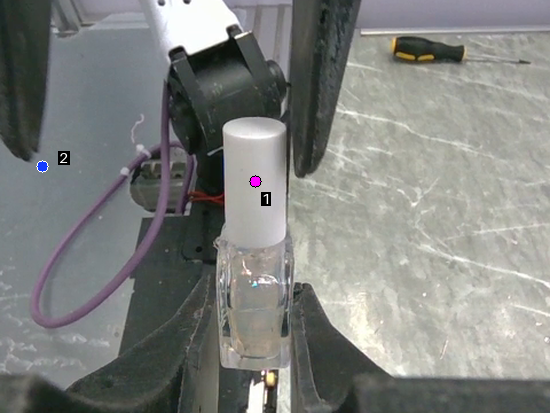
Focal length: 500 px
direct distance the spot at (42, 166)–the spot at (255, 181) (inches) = 18.6
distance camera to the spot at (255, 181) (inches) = 4.5
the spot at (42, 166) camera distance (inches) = 20.5
